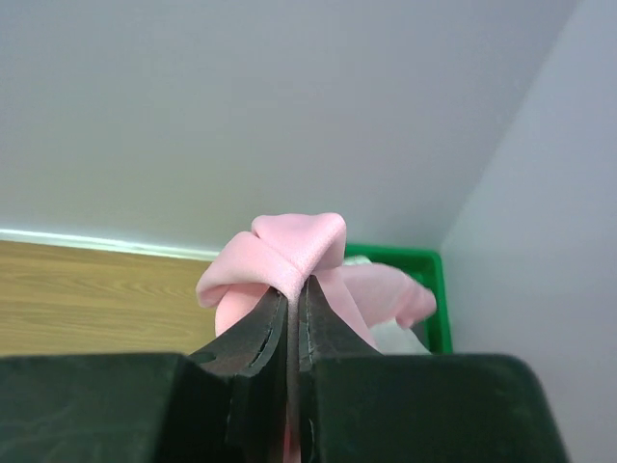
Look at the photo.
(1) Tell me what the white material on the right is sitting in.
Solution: a green container
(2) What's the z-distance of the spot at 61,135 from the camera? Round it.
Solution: About 48 centimeters.
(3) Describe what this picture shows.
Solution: A dark gripper holds up a piece of pink fabric in front of a green container with white material in it, beside a brown wood-grain surface and plain pale grey walls.
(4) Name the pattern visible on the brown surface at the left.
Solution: wood grain
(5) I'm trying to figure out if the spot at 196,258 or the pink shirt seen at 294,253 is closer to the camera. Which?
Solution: The pink shirt seen at 294,253.
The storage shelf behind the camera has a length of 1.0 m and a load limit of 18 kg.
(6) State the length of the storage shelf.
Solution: 1.0 m
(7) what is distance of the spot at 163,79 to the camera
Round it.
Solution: About 39 centimeters.
